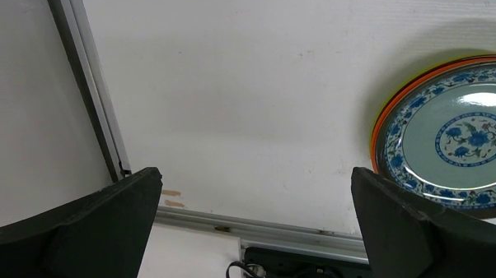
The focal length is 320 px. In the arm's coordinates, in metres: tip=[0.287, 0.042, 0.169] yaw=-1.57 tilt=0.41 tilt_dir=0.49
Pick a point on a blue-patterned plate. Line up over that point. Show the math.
Blue-patterned plate: pixel (451, 144)
Where the gripper would land: (295, 69)
Offset right in the image ≈ 0.134 m
Offset up in the image ≈ -0.051 m
Image right, in the arm's axes = (cos(yaw), sin(yaw)) = (cos(-1.57), sin(-1.57)) = (0.001, -1.000)
Image up, in the arm's axes = (-sin(yaw), cos(yaw)) = (1.000, 0.001)
Move = offset right × image right + offset up × image up = 0.134 × (0.001, -1.000) + (-0.051) × (1.000, 0.001) = (-0.051, -0.134) m
Target = tip + move = (0.287, 0.042) + (-0.051, -0.134) = (0.236, -0.092) m
Length of the move = √((-0.051)² + (-0.134)²) = 0.143 m
Lined up before moving (within 0.02 m)? 0.143 ≥ 0.02, so no
